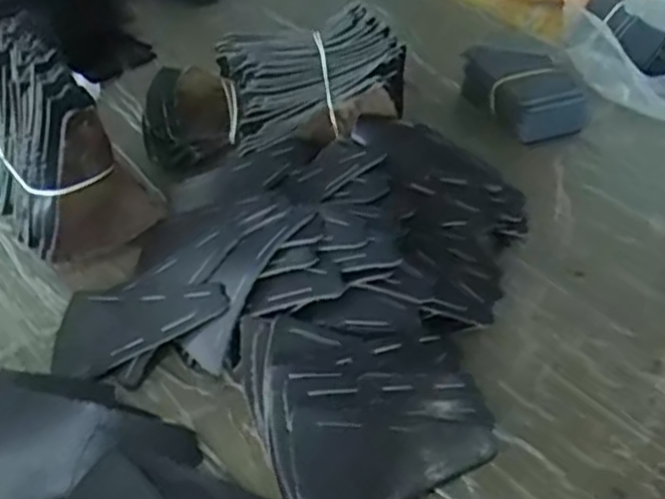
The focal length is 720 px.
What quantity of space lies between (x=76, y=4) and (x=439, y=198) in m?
0.47

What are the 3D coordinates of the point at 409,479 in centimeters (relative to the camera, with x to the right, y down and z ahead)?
(4.3, 13.0, 41.3)

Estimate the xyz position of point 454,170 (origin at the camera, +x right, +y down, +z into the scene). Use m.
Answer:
(0.095, -0.062, 0.565)

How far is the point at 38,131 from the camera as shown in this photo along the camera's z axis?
0.47 m

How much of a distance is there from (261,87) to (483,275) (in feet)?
0.80

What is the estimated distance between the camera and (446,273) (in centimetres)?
48.8

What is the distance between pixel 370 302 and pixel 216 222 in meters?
0.13

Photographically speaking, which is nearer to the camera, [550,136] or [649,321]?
[649,321]

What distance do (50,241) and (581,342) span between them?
37.9cm

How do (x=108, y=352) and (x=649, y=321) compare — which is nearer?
(x=108, y=352)

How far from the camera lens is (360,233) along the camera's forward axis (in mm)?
463

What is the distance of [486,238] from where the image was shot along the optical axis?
0.54 metres

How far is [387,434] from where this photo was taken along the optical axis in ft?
1.38

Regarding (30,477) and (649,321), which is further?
(649,321)

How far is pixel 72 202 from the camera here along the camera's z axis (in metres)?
0.50

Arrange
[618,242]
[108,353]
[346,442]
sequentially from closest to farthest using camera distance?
[346,442] < [108,353] < [618,242]

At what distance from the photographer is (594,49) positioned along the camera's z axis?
716mm

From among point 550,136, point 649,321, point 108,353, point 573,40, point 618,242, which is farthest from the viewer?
point 573,40

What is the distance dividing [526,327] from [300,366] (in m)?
0.17

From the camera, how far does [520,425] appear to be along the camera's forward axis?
0.45m

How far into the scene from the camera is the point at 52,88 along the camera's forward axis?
45.1 cm

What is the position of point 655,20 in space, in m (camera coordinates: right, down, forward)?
(0.282, -0.200, 0.631)

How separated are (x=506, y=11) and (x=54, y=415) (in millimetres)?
685
